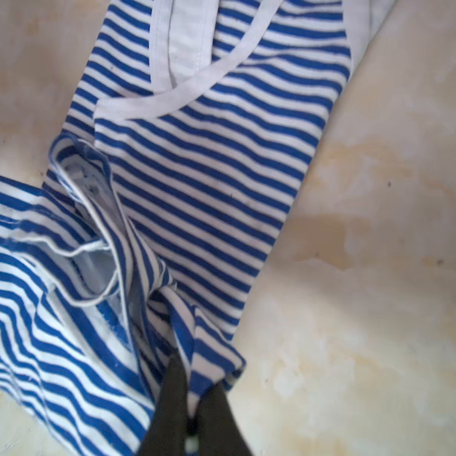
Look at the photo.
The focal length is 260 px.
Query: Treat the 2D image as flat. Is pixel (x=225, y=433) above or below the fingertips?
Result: Pixel (x=225, y=433) appears below the fingertips in the 2D image.
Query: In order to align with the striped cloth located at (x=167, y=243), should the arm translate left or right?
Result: Looks like left.
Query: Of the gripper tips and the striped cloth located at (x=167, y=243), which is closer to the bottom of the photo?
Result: The gripper tips are nearer the bottom of the photo than the striped cloth located at (x=167, y=243).
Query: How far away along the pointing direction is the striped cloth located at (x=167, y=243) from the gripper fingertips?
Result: 0.075 metres along the approach axis.
